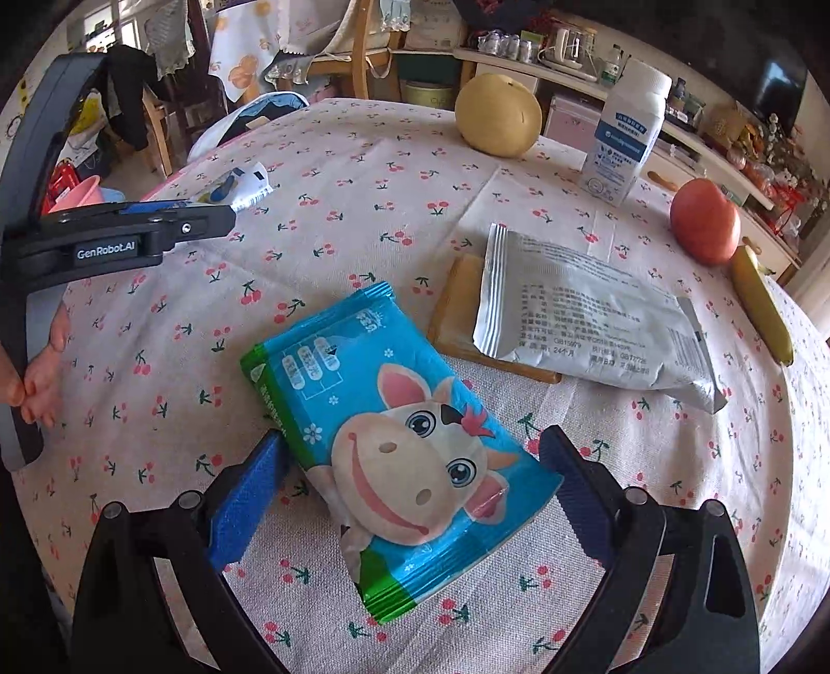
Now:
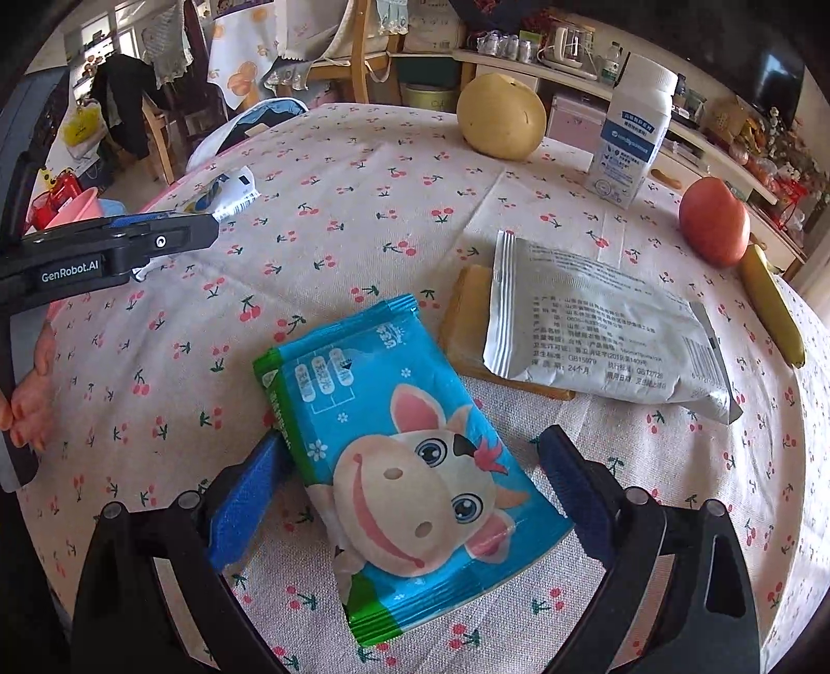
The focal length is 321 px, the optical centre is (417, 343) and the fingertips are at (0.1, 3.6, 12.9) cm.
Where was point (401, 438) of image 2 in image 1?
[391, 413]
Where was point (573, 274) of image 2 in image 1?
[562, 265]
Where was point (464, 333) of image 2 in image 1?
[455, 317]
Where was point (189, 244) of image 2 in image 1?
[208, 233]
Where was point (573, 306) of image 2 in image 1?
[560, 294]
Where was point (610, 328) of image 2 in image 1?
[596, 316]
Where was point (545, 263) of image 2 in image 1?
[535, 254]
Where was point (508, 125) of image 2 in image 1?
[505, 123]
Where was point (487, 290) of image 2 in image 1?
[479, 277]
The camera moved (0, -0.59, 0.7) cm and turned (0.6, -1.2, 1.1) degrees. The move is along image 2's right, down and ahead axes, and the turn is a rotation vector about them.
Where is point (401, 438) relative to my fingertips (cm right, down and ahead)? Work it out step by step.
In image 1: (391, 413)
Lens distortion: too large to triangulate
Depth ≈ 9.6 cm
Right of the camera = (x - centre x) * depth / focal length = (401 - 417) * 9.6 / 321 = -0.5 cm
Down from the camera = (y - centre y) * depth / focal length = (438 - 343) * 9.6 / 321 = 2.8 cm
From the fingertips = (right, down, depth) - fingertips = (-0.5, 2.8, 9.6) - (0.1, 3.6, 12.9) = (-0.6, -0.8, -3.3) cm
Would closing now pinch that exact spot? maybe
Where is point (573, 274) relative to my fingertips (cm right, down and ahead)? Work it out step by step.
In image 1: (562, 265)
Lens distortion: too large to triangulate
Depth ≈ 13.7 cm
Right of the camera ≈ 7.5 cm
Down from the camera ≈ -3.3 cm
From the fingertips = (right, down, depth) - fingertips = (7.5, -3.3, 13.7) - (0.1, 3.6, 12.9) = (7.4, -6.9, 0.8) cm
Would closing now pinch that exact spot? no
